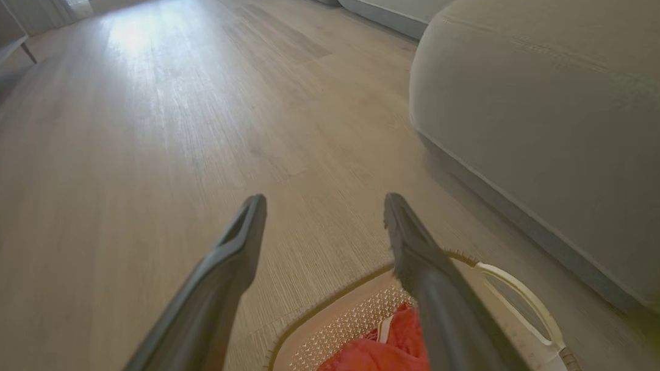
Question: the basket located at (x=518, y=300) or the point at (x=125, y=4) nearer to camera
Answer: the basket located at (x=518, y=300)

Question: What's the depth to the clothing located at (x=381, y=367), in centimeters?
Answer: 35.2 cm

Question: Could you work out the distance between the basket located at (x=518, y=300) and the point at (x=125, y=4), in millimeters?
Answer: 3738 mm

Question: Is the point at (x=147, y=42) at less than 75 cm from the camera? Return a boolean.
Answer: false

